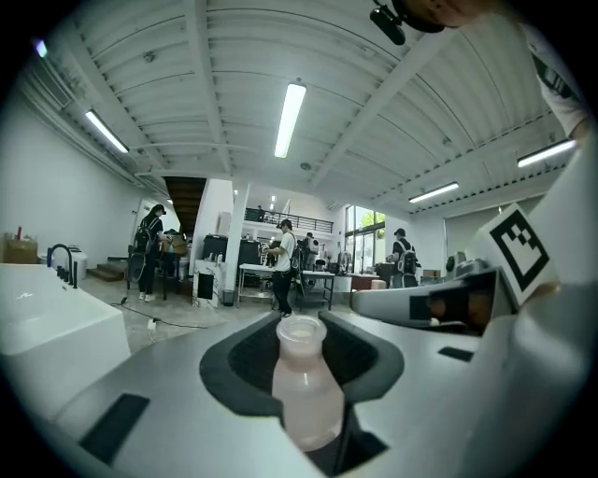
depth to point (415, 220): 423 centimetres
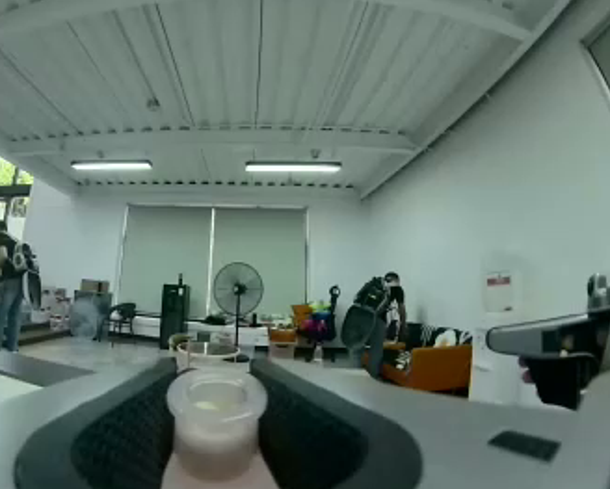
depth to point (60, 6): 102 centimetres
